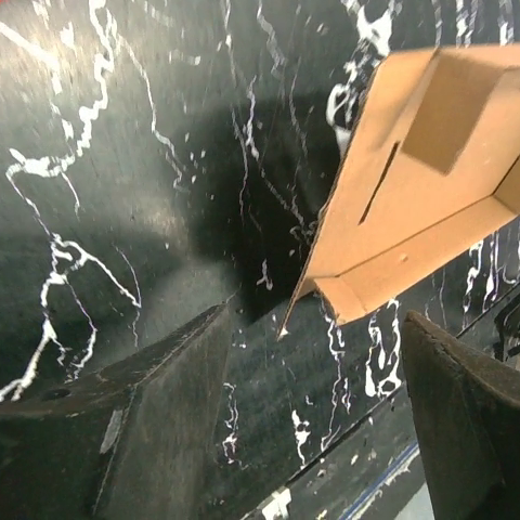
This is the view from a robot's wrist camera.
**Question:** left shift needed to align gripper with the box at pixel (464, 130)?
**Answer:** No

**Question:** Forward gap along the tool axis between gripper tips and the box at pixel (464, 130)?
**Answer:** About 6 centimetres, forward only.

